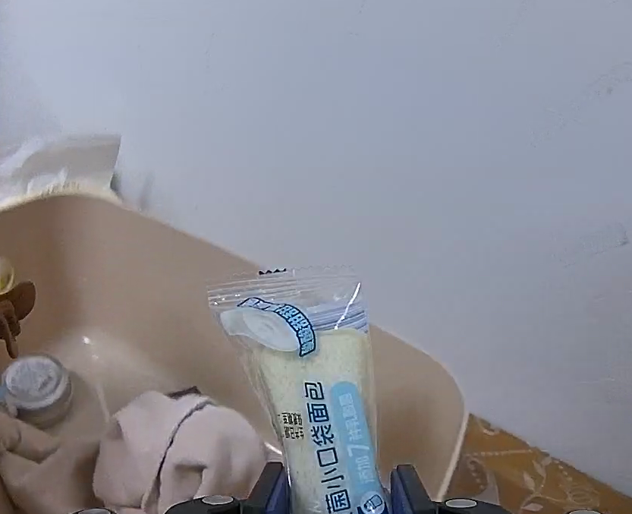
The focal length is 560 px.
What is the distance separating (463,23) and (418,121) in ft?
0.247

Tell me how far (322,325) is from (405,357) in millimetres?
163

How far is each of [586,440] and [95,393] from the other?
1.150 feet

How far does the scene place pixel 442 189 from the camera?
0.379 meters

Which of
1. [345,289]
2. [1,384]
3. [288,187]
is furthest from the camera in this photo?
[288,187]

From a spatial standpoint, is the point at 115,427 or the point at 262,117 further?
the point at 262,117

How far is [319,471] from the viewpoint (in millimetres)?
109

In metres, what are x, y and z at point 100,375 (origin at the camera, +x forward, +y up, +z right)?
(0.354, -0.076, -0.146)

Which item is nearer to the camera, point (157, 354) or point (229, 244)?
point (157, 354)

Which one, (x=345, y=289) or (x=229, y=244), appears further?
(x=229, y=244)

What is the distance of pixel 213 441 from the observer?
0.199 m

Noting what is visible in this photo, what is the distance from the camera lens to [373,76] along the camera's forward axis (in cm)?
37.5

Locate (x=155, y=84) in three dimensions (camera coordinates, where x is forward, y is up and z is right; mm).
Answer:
(470, 156, -142)

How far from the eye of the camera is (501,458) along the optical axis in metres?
0.367

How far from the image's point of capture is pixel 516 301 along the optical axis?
1.232 feet

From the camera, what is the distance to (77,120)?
53.6 cm

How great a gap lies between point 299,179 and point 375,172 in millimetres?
64

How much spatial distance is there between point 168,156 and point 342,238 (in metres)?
0.180

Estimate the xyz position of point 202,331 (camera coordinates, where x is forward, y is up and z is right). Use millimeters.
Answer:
(327, -43, -68)

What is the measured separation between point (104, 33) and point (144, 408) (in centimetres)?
40.8

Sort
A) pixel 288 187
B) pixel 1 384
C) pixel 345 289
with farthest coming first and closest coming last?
pixel 288 187 → pixel 1 384 → pixel 345 289

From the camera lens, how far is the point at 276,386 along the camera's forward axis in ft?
0.374

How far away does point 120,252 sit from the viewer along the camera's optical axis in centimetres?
34.3
